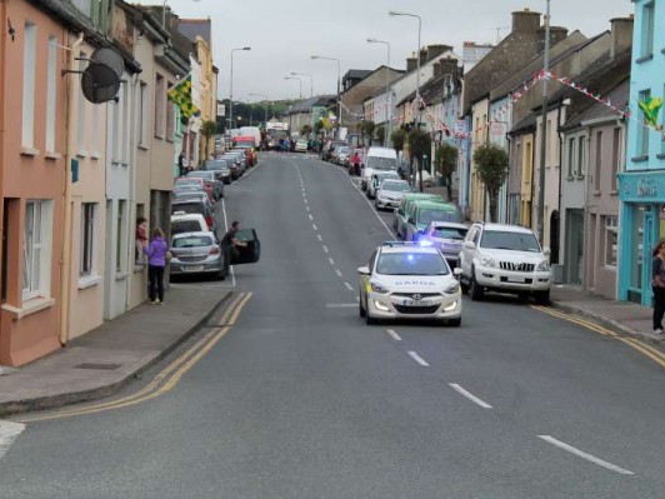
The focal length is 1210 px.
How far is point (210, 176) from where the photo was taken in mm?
67591

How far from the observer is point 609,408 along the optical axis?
46.5ft

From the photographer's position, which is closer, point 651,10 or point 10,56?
point 10,56

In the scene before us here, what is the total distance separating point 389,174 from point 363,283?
51809 millimetres

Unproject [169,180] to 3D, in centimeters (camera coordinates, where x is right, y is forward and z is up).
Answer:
(-452, 3358, 190)

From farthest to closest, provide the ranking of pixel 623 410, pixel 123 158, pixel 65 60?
1. pixel 123 158
2. pixel 65 60
3. pixel 623 410

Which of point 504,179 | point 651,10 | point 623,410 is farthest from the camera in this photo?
point 504,179

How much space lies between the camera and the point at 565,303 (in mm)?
33005

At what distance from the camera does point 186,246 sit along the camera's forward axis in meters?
38.9

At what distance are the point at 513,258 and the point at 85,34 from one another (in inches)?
615

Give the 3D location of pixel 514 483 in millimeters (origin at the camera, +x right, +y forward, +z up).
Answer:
(1390, 9260, -1786)

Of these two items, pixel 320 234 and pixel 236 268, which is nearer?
pixel 236 268

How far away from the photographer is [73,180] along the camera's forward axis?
2042cm

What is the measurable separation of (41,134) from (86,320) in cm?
497

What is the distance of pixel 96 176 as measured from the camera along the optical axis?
23.3 meters

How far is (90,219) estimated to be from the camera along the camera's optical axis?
23.2 meters

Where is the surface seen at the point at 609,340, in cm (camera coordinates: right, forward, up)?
(542, 2370, -178)

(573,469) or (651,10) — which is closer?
(573,469)

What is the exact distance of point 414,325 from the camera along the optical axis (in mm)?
25306

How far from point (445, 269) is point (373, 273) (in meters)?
1.62

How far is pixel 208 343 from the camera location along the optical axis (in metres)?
22.0

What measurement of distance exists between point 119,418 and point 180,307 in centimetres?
1613

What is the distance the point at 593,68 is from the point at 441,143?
23.7 meters
